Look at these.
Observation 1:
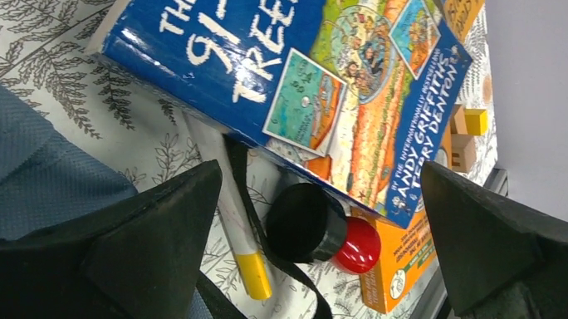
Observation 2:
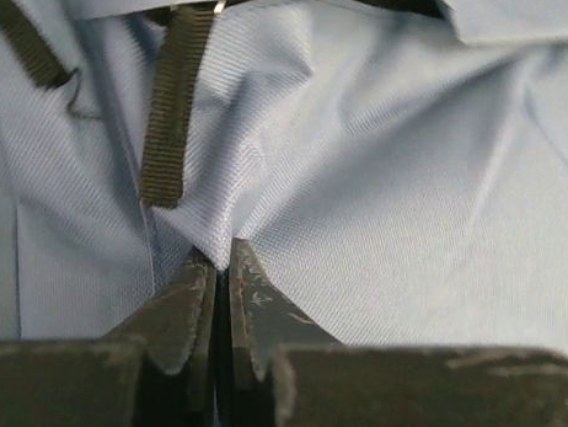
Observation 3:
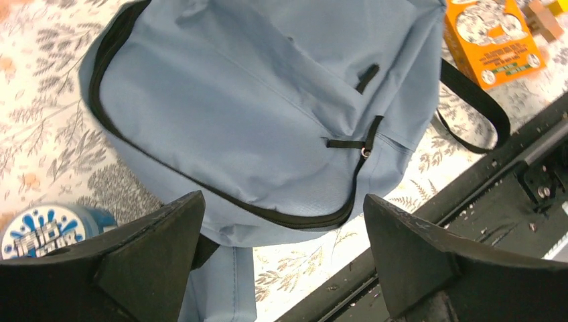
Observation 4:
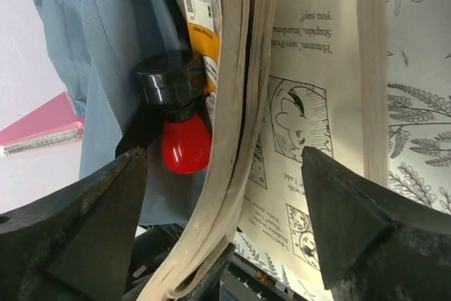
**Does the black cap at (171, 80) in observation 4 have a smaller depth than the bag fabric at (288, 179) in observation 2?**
No.

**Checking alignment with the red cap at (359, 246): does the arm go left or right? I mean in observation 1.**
Right.

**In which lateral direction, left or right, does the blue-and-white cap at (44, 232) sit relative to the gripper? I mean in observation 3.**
Left.

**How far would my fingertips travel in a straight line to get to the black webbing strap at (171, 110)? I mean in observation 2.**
4.2 cm.

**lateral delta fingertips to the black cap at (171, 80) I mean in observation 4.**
Left: 3.1 cm.

